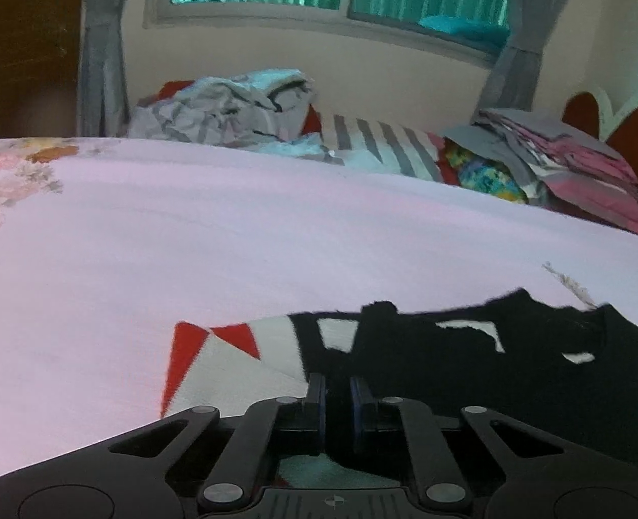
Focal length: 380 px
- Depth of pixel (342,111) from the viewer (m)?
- Approximately 1.545 m.
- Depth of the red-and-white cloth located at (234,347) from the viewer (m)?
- Approximately 0.157 m.
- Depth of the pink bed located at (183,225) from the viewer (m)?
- Approximately 0.250 m.
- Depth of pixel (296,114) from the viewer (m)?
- Approximately 1.168 m.
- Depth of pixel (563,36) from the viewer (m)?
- Approximately 1.252 m.
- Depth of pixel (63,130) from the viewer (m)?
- Approximately 1.353 m.
